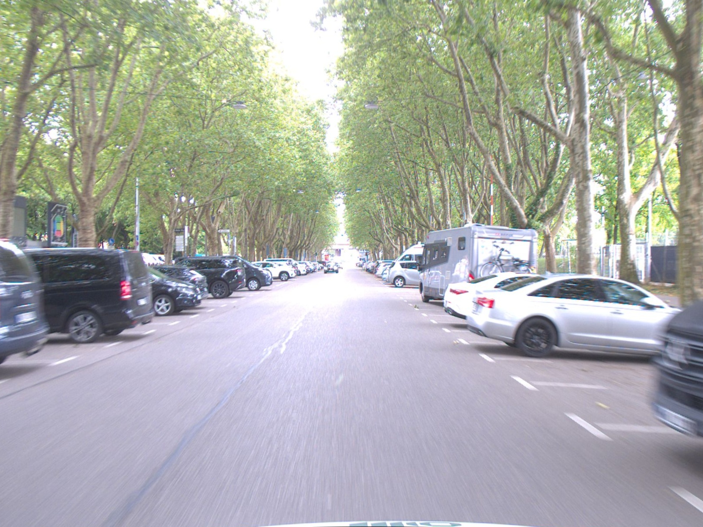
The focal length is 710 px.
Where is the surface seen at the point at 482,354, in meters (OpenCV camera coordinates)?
(2.28, 1.50, 12.29)

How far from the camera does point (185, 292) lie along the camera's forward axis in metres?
22.4

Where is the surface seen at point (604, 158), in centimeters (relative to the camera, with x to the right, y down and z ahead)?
(2302, -907, 6398)

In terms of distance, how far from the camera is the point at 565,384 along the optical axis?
9.29 m

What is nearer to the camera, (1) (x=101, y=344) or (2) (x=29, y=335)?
(2) (x=29, y=335)

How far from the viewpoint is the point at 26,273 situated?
36.2 ft

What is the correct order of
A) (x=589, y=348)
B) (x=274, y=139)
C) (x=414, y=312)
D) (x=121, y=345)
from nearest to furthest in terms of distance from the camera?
(x=589, y=348) < (x=121, y=345) < (x=414, y=312) < (x=274, y=139)

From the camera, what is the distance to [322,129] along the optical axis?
2692 inches

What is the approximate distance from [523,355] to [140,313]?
7954 millimetres

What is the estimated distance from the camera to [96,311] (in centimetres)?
1474

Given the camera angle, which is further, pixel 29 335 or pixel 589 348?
pixel 589 348

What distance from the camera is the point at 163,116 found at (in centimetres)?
4158

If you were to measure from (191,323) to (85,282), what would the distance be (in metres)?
4.79

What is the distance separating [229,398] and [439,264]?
19.2 metres

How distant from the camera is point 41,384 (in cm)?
960

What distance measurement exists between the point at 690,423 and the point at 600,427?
58.1 inches

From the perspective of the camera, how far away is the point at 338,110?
56218 millimetres

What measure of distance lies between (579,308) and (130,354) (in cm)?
798

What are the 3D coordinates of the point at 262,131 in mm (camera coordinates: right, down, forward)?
(-6337, -8985, 50739)

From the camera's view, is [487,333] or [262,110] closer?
[487,333]

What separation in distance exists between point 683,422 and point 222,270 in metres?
28.3

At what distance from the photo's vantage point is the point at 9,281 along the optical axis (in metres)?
10.2

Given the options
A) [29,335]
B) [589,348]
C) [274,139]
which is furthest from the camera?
[274,139]
